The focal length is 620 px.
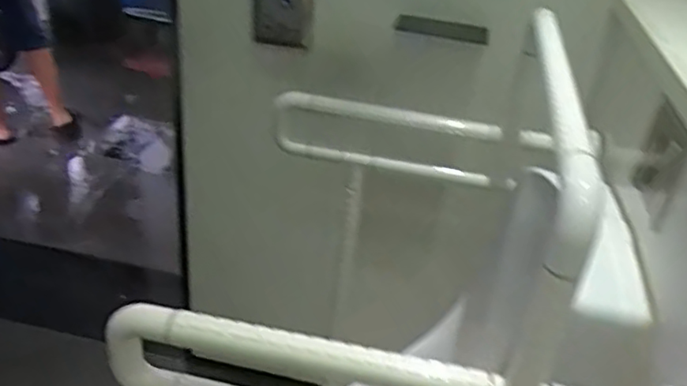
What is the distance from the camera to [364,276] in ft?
4.42

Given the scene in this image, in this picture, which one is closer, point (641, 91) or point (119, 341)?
point (119, 341)

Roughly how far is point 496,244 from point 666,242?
38.1 centimetres

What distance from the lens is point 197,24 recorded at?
156.8 centimetres

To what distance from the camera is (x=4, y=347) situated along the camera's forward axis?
1895mm

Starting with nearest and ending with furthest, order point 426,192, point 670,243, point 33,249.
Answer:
point 670,243
point 426,192
point 33,249

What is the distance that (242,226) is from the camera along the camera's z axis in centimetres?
144.3

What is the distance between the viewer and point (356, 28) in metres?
1.27

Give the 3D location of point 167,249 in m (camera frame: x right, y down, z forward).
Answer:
(-0.656, 0.209, 2.348)

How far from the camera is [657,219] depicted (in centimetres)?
73.4

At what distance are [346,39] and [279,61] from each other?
0.15 m

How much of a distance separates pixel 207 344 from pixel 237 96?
827mm

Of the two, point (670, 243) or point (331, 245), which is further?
point (331, 245)

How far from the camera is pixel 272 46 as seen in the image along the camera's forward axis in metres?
1.30

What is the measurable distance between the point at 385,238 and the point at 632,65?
1.896ft

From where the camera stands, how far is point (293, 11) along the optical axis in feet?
4.03

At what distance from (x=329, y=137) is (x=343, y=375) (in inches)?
24.96

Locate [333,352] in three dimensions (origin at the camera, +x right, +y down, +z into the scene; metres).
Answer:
(-0.010, 0.163, 0.641)

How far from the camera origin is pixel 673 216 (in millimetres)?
719

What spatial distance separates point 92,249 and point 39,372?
737mm

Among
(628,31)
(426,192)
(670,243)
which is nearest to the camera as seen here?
(670,243)

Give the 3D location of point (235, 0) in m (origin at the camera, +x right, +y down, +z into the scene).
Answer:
(-0.242, -0.434, 1.399)
